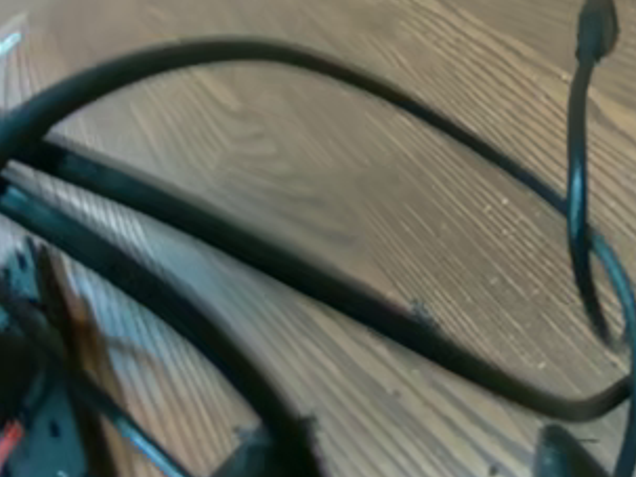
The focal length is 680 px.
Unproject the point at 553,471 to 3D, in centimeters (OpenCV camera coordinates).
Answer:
(2.8, 2.8, 7.8)

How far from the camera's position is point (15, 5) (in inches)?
35.14

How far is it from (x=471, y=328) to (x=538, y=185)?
8.8 cm

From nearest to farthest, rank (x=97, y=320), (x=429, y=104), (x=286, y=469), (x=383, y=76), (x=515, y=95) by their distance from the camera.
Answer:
(x=286, y=469) < (x=515, y=95) < (x=429, y=104) < (x=383, y=76) < (x=97, y=320)

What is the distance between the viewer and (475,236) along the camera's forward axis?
1.220ft

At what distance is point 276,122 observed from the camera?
523 millimetres

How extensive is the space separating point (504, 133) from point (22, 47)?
684 millimetres

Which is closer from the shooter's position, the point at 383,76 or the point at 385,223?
the point at 385,223

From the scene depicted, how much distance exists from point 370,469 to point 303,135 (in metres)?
0.25

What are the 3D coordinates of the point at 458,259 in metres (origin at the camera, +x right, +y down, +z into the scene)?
(0.079, 0.012, 0.372)

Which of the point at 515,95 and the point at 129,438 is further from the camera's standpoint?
the point at 129,438

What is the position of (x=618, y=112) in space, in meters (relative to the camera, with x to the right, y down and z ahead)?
(0.167, -0.070, 0.356)

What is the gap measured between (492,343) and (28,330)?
32.0cm

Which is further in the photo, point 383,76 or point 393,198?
point 383,76

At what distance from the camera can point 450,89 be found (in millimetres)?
438

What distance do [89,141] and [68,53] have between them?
0.18 meters

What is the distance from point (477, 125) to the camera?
41.0cm

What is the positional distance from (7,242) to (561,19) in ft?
1.55

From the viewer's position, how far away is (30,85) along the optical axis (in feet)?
2.63

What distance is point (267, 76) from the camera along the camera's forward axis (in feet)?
1.84

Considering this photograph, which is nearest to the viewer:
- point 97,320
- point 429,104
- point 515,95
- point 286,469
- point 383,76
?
point 286,469

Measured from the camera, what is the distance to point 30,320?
1.706ft

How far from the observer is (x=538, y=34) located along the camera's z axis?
1.365 ft
